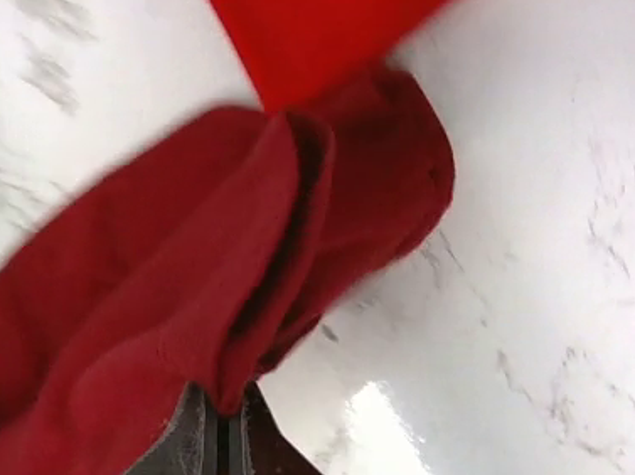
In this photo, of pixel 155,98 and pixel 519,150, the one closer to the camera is pixel 519,150.
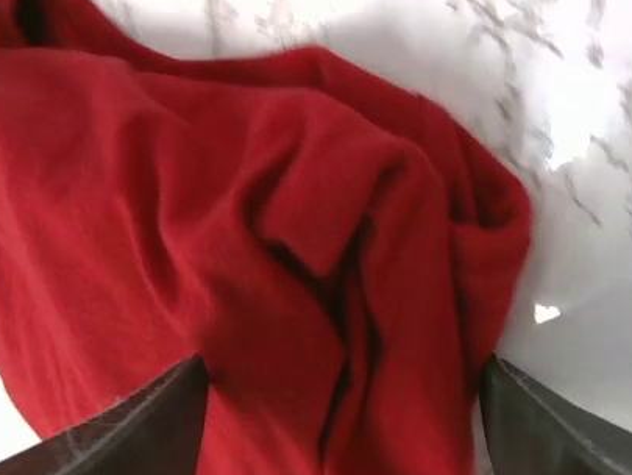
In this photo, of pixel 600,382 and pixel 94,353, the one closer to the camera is pixel 600,382.
